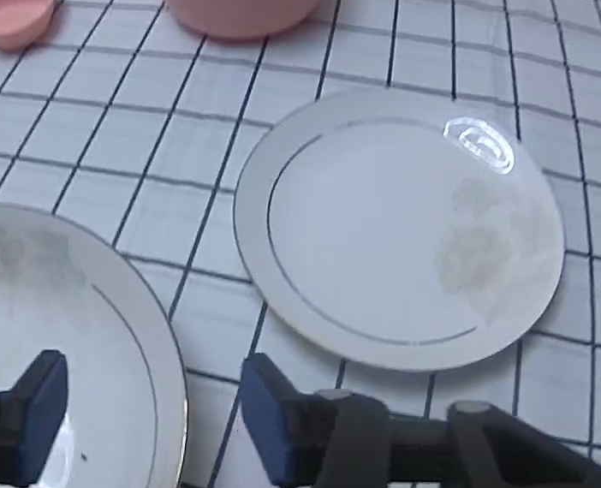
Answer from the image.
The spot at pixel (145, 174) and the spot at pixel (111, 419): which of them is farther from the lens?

The spot at pixel (145, 174)

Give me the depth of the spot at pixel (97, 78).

0.361 meters

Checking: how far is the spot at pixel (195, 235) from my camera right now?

0.299 meters

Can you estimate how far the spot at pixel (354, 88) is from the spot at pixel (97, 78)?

0.153 meters

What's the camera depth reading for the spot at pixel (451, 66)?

0.373 meters

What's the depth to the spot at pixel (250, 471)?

0.239 meters

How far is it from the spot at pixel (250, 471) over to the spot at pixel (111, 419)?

0.058 meters

